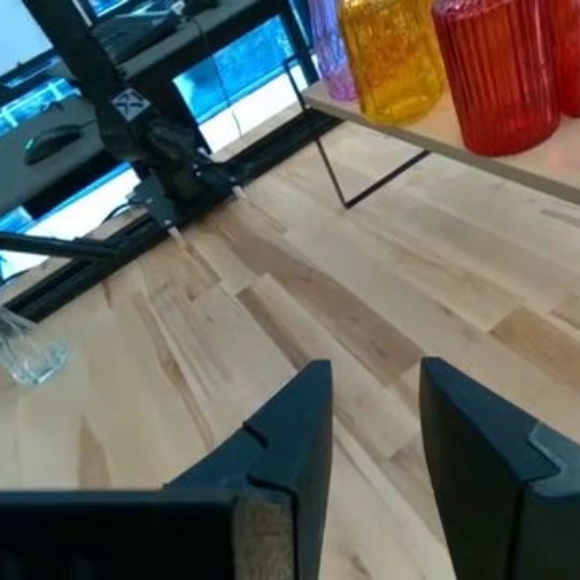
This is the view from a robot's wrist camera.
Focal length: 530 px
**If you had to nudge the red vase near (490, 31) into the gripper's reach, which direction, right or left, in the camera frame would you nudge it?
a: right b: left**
b

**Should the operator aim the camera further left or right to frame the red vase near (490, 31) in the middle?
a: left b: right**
b

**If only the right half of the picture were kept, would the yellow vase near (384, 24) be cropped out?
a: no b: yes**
a

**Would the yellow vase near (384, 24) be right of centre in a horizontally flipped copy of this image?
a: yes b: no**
b

